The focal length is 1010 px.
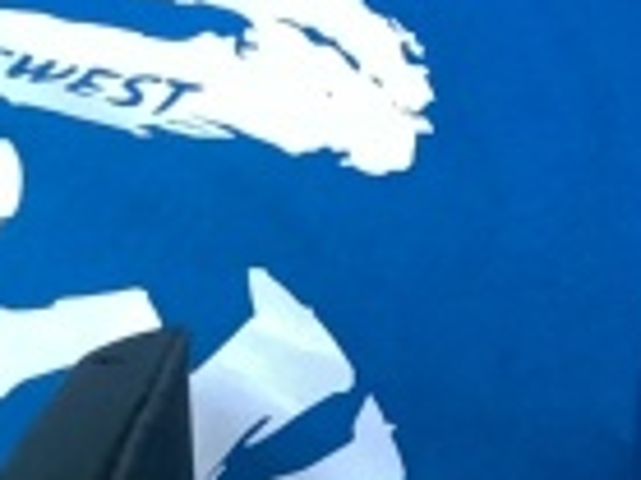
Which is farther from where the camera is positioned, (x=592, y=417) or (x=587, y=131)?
(x=587, y=131)

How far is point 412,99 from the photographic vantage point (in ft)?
0.425

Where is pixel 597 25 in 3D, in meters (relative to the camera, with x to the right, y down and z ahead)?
(0.038, -0.029, 0.138)

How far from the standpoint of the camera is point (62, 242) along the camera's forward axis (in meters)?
0.113

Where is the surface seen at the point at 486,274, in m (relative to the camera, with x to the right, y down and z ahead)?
(0.018, 0.004, 0.108)

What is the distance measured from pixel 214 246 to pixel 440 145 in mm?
31

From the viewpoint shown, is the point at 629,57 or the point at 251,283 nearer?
the point at 251,283

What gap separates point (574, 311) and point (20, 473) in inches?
2.34

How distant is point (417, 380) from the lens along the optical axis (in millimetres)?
100

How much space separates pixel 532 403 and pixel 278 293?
2.9 centimetres

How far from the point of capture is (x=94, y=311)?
106mm

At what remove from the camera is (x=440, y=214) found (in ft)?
0.375

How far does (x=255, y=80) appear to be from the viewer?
13.3cm

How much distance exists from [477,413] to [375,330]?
0.044 feet

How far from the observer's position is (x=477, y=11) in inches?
5.55

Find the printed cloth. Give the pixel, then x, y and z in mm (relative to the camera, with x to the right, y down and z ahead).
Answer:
(574,57), at (33, -24, 134)

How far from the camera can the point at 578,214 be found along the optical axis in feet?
0.374

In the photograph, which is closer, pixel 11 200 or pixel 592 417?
pixel 592 417
